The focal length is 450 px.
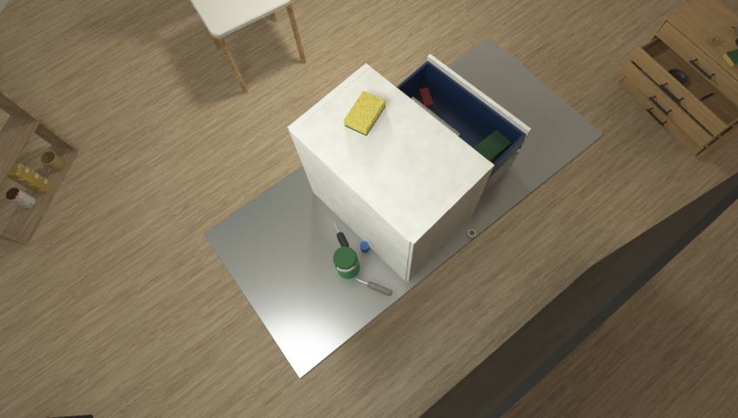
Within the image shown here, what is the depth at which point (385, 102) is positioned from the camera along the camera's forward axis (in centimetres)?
112.4

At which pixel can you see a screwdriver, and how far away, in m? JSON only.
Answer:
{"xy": [376, 287], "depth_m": 1.333}

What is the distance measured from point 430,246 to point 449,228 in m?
0.08

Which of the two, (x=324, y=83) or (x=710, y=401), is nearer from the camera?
(x=710, y=401)

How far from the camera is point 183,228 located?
227.8cm

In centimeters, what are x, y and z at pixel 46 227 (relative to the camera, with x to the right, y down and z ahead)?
(-166.2, 9.6, 231.8)

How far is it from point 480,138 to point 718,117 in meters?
1.32

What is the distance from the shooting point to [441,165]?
1.07 meters

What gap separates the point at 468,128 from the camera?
1382 millimetres

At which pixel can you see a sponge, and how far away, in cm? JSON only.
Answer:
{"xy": [493, 145], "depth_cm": 132.3}

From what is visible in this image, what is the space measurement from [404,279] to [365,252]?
0.14 metres

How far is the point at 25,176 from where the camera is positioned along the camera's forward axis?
7.329 ft

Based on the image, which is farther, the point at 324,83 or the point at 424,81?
the point at 324,83

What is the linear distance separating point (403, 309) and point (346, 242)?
0.80 metres

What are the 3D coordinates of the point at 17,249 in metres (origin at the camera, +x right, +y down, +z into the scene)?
(-1.780, 0.205, 2.280)

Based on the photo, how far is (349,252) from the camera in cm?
127.3

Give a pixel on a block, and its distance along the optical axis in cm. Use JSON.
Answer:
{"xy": [426, 97], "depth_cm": 140.6}

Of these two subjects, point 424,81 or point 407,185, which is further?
point 424,81

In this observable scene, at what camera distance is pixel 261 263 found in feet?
4.59

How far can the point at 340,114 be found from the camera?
114.2cm
